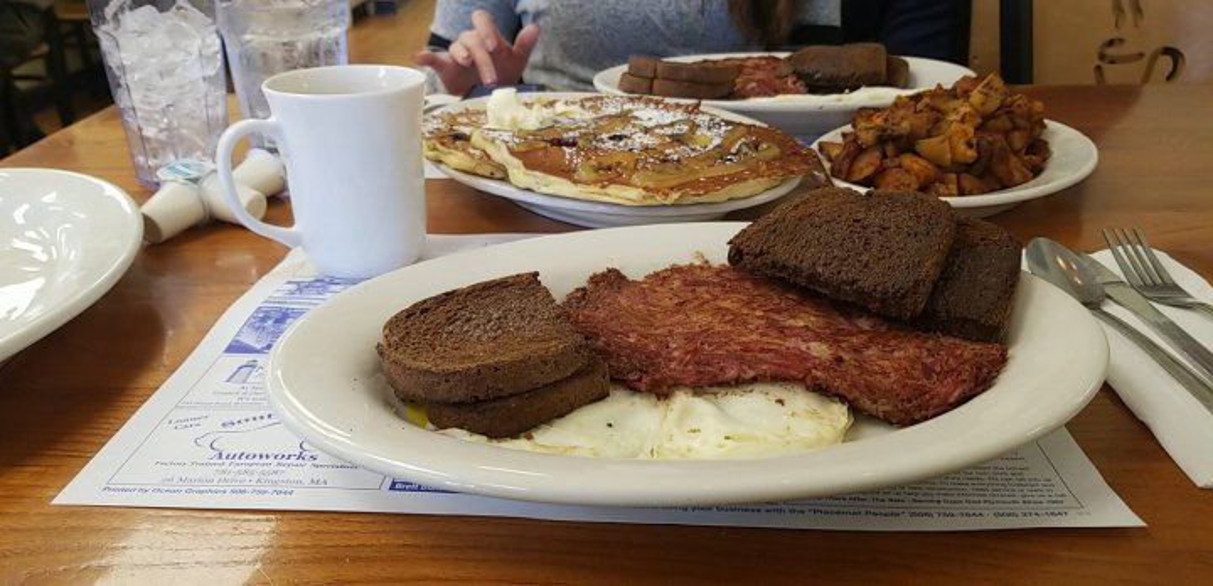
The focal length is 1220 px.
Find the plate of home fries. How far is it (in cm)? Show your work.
Position in the image: (961, 149)
Endpoints: (812, 145), (1095, 152)
Size in pixels = √((1095 − 812)² + (152 − 145)²) = 283 px
Actual size ≈ 15.5 cm
Depth = focal length × actual size / size in pixels = 1220 × 15.5 / 283 = 66.8 cm
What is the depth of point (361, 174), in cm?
56.5
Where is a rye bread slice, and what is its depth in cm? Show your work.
Position in the image: (853, 246)
Endpoints: (730, 241), (947, 250)
Size in pixels = √((947 − 730)² + (250 − 241)²) = 217 px
Actual size ≈ 8.7 cm
Depth = focal length × actual size / size in pixels = 1220 × 8.7 / 217 = 48.9 cm
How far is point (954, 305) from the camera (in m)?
0.46
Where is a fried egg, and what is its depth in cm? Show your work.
Position in the image: (691, 423)
Endpoints: (442, 433), (849, 416)
Size in pixels = √((849 − 442)² + (433 − 416)²) = 407 px
Actual size ≈ 13.8 cm
Depth = focal length × actual size / size in pixels = 1220 × 13.8 / 407 = 41.4 cm
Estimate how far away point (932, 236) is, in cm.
48.2
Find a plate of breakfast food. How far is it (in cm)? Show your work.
Position in the image: (700, 357)
Endpoints: (268, 384), (1097, 330)
Size in pixels = √((1097 − 268)² + (384 − 330)²) = 831 px
Actual size ≈ 29.4 cm
Depth = focal length × actual size / size in pixels = 1220 × 29.4 / 831 = 43.2 cm
